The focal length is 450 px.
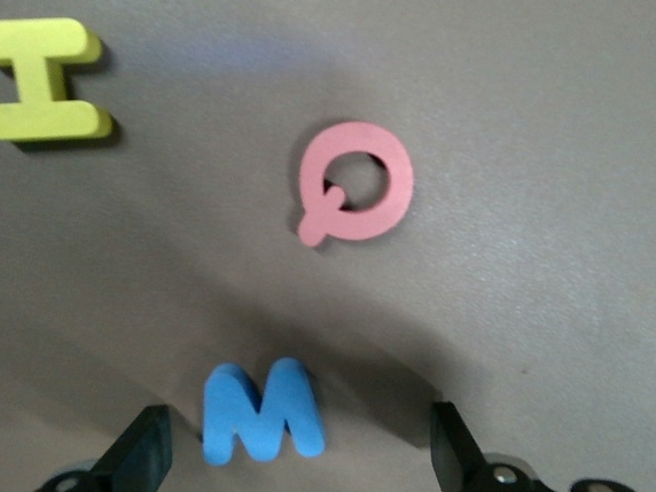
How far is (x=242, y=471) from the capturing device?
0.147 metres

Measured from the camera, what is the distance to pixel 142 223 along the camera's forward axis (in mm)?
131

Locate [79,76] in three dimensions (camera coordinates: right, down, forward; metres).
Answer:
(-0.069, -0.047, 0.123)

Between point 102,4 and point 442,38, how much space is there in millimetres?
93

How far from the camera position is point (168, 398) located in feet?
0.465

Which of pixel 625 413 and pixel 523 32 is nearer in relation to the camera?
pixel 523 32

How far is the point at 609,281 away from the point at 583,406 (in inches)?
1.70

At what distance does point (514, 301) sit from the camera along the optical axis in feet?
0.453

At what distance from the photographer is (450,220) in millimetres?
133

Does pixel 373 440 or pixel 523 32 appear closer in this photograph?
pixel 523 32

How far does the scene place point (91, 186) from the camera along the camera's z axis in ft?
0.423

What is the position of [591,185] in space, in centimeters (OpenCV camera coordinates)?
(7.9, -1.8, 13.2)

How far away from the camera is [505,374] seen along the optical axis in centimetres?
14.3

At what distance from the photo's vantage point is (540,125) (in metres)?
0.128

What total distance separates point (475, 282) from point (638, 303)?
5.4cm

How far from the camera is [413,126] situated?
12.8cm

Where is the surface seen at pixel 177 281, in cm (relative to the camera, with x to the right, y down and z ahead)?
(-4.6, 1.1, 13.5)

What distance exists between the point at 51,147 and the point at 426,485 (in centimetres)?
15.9

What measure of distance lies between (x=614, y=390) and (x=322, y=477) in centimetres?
10.1

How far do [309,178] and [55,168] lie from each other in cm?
7.4
